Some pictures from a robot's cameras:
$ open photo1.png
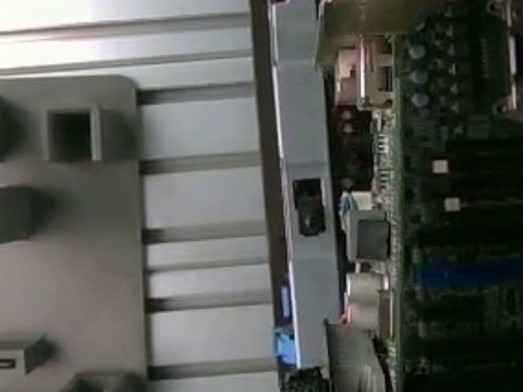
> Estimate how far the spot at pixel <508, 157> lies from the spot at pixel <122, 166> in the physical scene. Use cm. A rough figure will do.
22 cm
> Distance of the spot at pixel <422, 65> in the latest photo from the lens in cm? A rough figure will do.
39 cm
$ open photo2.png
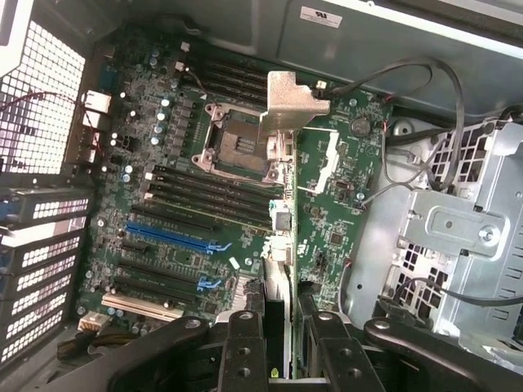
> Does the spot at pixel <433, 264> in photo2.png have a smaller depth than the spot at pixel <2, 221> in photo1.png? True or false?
True
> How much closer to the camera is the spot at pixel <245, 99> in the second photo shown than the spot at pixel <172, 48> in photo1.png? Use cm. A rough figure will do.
8 cm
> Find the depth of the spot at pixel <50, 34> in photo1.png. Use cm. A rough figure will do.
42 cm
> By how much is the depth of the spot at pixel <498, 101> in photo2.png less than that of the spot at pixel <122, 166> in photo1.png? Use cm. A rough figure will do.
12 cm
